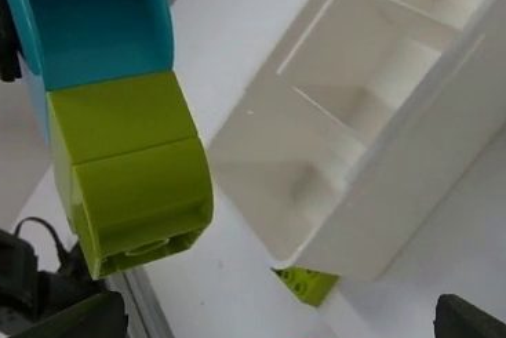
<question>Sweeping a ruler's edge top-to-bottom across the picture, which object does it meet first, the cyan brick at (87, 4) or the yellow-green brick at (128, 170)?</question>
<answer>the cyan brick</answer>
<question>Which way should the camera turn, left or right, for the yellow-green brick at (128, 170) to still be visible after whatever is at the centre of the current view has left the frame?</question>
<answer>left</answer>
